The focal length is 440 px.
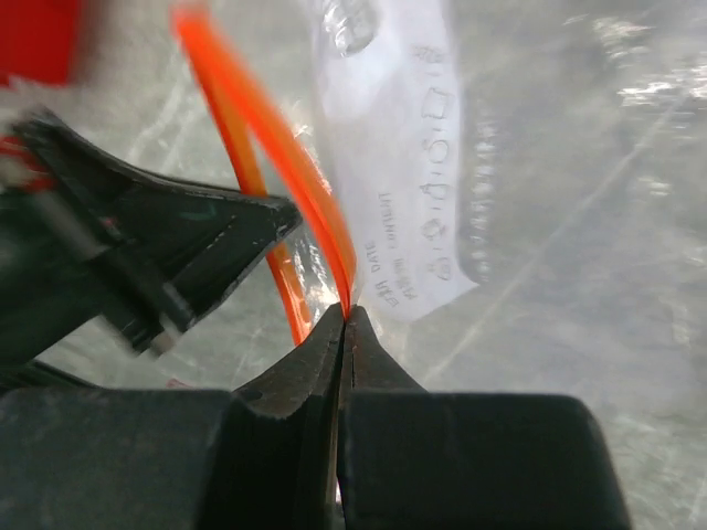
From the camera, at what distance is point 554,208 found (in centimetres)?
27.8

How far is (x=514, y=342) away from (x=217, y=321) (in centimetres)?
22.2

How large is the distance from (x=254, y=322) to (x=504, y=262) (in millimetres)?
188

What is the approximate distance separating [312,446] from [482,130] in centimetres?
26.6

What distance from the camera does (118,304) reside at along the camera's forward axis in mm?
163

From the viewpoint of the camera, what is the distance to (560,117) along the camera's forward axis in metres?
0.271

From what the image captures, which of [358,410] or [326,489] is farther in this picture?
[326,489]

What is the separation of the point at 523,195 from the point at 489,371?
12.1cm

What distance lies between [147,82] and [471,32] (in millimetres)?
241

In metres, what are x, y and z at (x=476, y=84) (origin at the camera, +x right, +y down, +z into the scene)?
(0.074, -0.116, 0.280)

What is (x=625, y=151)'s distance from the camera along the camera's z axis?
26.5 cm

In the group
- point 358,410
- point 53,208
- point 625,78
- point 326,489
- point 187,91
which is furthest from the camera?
point 187,91

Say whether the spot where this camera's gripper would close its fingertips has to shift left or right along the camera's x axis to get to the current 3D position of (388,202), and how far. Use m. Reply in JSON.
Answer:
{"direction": "right", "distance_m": 0.024}

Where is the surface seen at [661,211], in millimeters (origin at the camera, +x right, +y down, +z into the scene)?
(184, -32, 264)

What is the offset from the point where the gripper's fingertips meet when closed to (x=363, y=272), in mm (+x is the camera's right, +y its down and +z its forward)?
(7, -12, 160)

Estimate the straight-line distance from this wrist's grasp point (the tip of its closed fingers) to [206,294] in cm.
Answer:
8.1

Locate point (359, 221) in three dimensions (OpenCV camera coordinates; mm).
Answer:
(-2, -29, 306)

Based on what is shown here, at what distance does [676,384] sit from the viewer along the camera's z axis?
0.896 ft

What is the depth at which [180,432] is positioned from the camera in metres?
0.032

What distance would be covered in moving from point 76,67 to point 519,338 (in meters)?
0.396

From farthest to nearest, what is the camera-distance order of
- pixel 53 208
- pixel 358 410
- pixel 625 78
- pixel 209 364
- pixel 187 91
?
1. pixel 209 364
2. pixel 187 91
3. pixel 625 78
4. pixel 53 208
5. pixel 358 410

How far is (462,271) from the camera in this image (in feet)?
0.967

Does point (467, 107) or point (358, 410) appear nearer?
point (358, 410)

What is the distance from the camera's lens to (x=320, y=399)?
73 millimetres

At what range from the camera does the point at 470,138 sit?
0.932ft

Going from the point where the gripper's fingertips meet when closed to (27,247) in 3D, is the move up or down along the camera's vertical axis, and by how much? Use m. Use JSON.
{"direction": "up", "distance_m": 0.024}

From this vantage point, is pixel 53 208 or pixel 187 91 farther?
pixel 187 91
